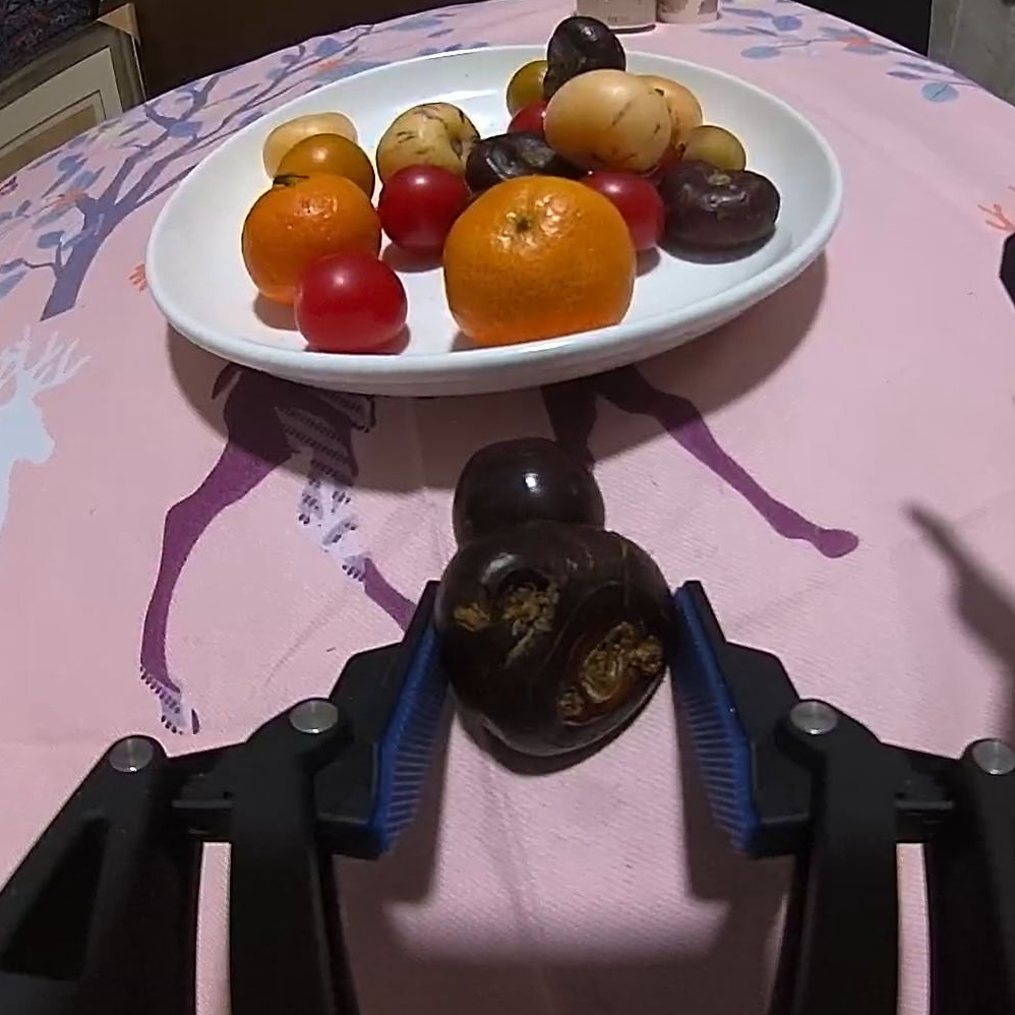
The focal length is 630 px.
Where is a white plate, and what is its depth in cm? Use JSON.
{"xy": [200, 287], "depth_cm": 17.9}
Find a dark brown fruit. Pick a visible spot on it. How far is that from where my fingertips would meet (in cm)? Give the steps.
Where the fingertips would meet: pixel (560, 608), depth: about 13.1 cm
Dark brown fruit: pixel (550, 617), depth: about 9.7 cm
Forward = object depth - fingertip depth = 9.7 - 13.1 = -3.4 cm
Right of the fingertips: about -0.2 cm
Down from the fingertips: about -0.7 cm
Straight-line distance = sqrt(forward^2 + right^2 + down^2) = sqrt((-3.4)^2 + (-0.2)^2 + (-0.7)^2) = 3.5 cm
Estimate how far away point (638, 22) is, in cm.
42.0
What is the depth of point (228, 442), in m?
0.17
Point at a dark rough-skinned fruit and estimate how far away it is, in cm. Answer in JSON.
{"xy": [579, 48], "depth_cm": 20.7}
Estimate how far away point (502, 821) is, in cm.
10.4
